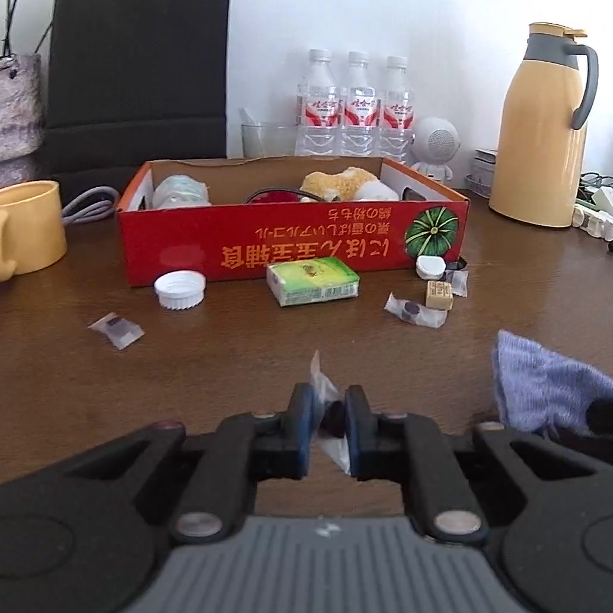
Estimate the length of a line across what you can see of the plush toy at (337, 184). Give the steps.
True span ≈ 10.4 cm
Endpoints: (301, 185), (384, 183)
Span in pixels = √((384 − 301)² + (185 − 183)²) = 83 px
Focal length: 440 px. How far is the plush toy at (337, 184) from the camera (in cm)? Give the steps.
Distance from the camera = focal length × true span ÷ span in pixels = 440 × 10.4 ÷ 83 = 55.1 cm
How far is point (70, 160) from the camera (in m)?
0.52
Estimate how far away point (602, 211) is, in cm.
65.7
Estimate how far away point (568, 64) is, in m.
0.53
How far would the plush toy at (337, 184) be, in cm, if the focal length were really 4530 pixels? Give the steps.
Distance from the camera = focal length × true span ÷ span in pixels = 4530 × 10.4 ÷ 83 = 567.6 cm
